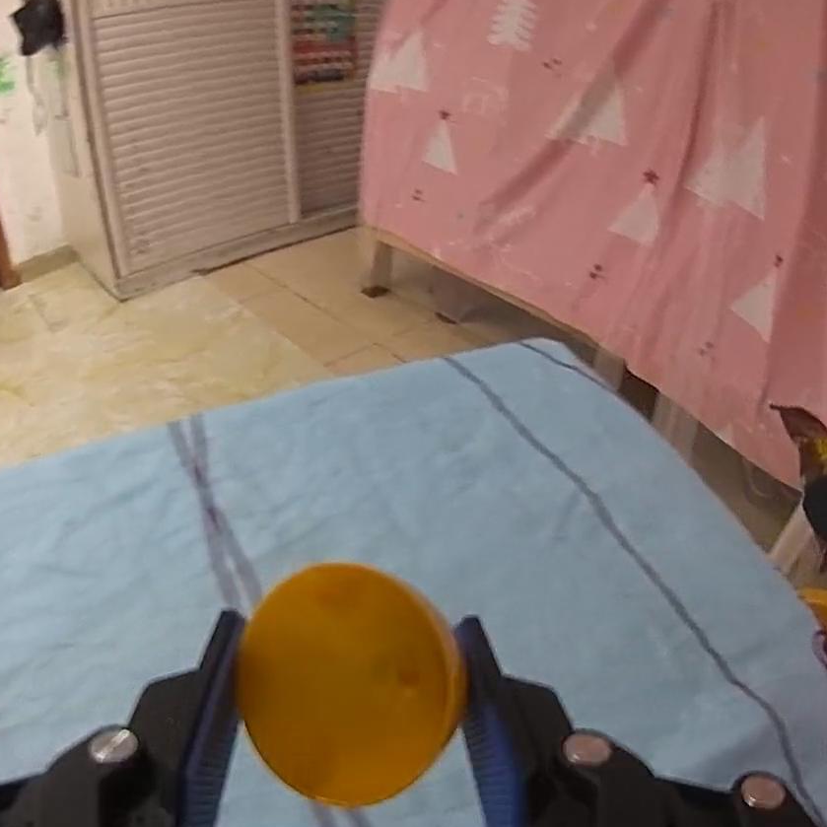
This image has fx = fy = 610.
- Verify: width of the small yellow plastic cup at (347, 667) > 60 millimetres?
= No.
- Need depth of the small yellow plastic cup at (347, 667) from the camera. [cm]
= 10.3
